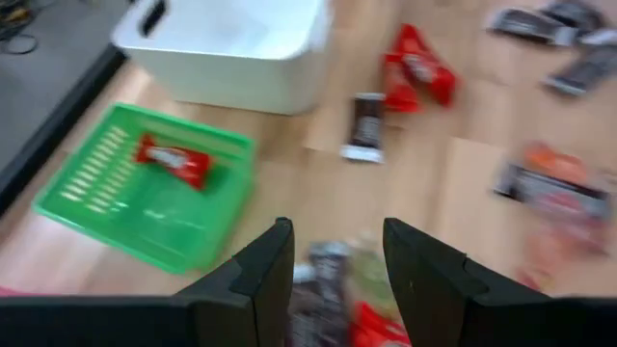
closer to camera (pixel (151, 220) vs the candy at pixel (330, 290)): candy at pixel (330, 290)
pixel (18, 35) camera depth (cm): 205.2
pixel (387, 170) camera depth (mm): 280
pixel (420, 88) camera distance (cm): 31.6
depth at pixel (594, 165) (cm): 25.6
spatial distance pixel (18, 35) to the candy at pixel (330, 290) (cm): 285.7
